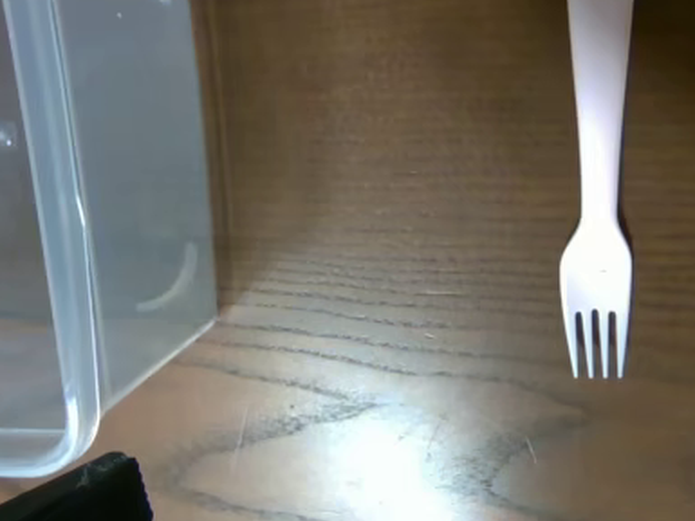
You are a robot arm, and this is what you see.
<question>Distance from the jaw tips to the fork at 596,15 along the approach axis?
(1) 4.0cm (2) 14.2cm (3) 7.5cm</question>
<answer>2</answer>
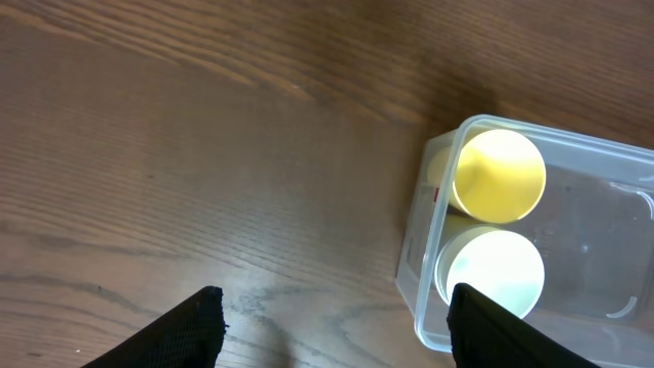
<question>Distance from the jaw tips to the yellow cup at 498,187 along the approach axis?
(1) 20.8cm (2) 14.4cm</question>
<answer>1</answer>
